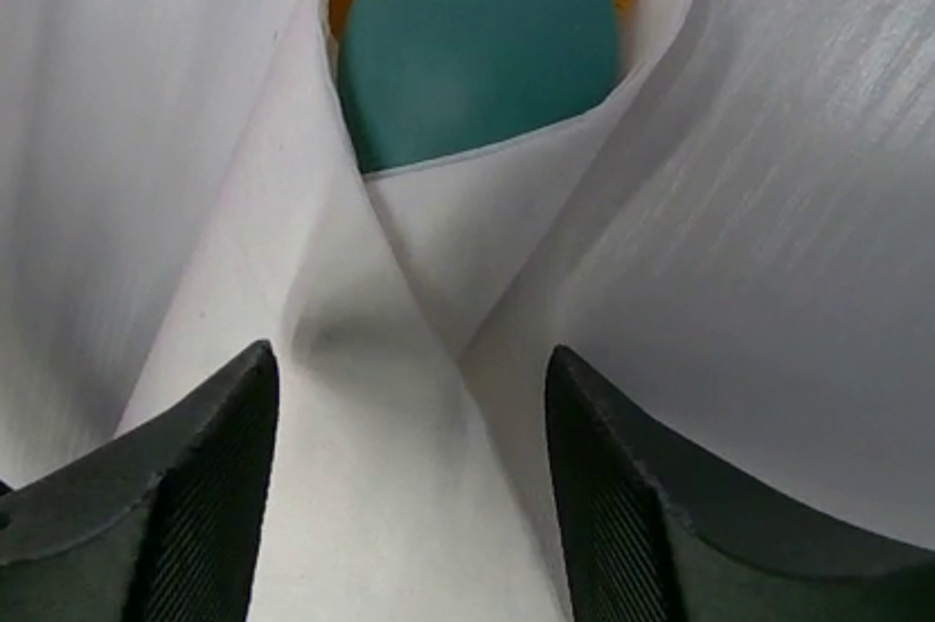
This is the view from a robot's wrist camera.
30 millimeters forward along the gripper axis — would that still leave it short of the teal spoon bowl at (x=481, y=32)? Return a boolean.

False

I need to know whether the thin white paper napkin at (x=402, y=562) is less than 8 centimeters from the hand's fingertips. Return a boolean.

True

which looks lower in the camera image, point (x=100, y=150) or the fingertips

The fingertips

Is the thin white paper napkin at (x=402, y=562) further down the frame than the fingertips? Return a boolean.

True

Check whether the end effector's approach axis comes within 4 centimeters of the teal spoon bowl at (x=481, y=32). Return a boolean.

False

